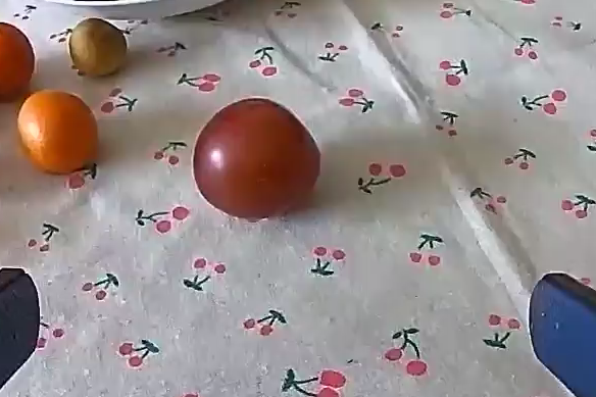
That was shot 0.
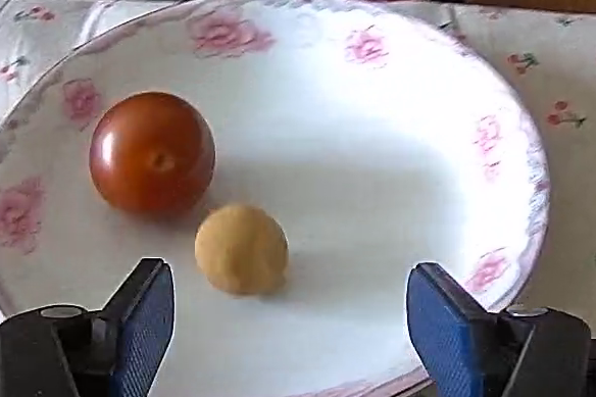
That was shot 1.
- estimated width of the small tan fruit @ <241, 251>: 2.8 centimeters.
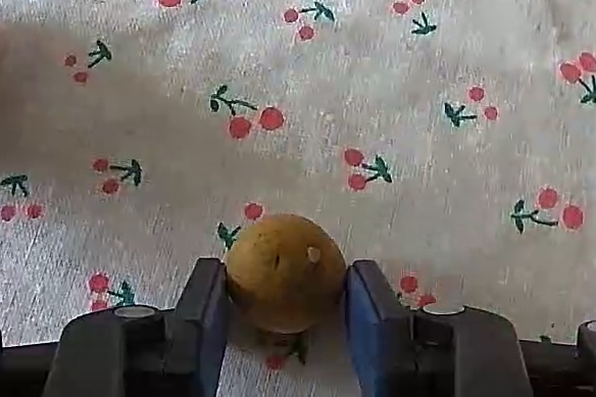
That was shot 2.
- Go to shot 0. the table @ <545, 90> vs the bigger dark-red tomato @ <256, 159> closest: The bigger dark-red tomato.
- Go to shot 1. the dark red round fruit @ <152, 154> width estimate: 4.1 centimeters.
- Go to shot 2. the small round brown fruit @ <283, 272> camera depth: 13.5 centimeters.
